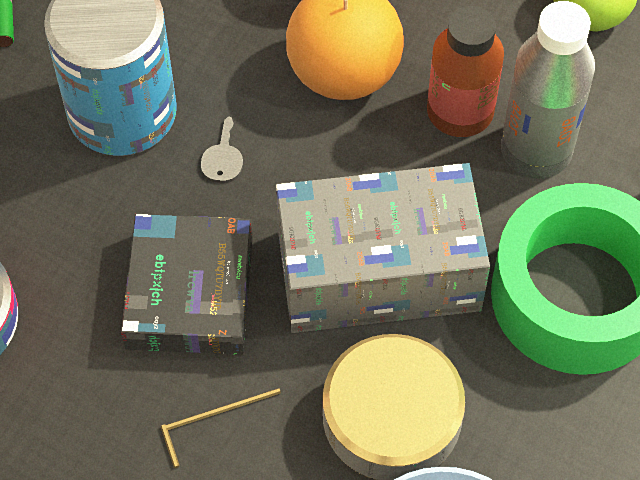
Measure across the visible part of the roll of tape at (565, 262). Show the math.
True size ≈ 11.7 cm
Endpoints: (565, 185), (565, 372)
Size in the image = 372 - 185 = 187 px
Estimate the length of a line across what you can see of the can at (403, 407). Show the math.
True size ≈ 8.4 cm
Endpoints: (323, 407), (464, 407)
Size in the image = 464 - 323 = 141 px
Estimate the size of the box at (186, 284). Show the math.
True size ≈ 8.7 cm
Endpoints: (183, 351), (190, 216)
Size in the image = √((190 - 183)² + (351 - 216)²) = 135 px
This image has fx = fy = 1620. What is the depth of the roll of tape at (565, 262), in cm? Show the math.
Distance = focal length · true size / size in the image = 1620 · 11.7 / 187 = 101.4 cm
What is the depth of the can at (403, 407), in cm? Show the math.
Distance = focal length · true size / size in the image = 1620 · 8.4 / 141 = 96.5 cm
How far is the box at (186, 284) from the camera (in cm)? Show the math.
Distance = focal length · true size / size in the image = 1620 · 8.7 / 135 = 104.4 cm
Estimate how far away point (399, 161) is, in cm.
107.9
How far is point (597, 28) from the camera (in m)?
1.107
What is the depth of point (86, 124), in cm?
105.1
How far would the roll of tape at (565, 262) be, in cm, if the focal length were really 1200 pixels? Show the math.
Distance = focal length · true size / size in the image = 1200 · 11.7 / 187 = 75.1 cm
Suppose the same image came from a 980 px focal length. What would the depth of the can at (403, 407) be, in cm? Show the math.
Distance = focal length · true size / size in the image = 980 · 8.4 / 141 = 58.4 cm
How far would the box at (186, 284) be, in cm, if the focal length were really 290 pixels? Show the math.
Distance = focal length · true size / size in the image = 290 · 8.7 / 135 = 18.7 cm
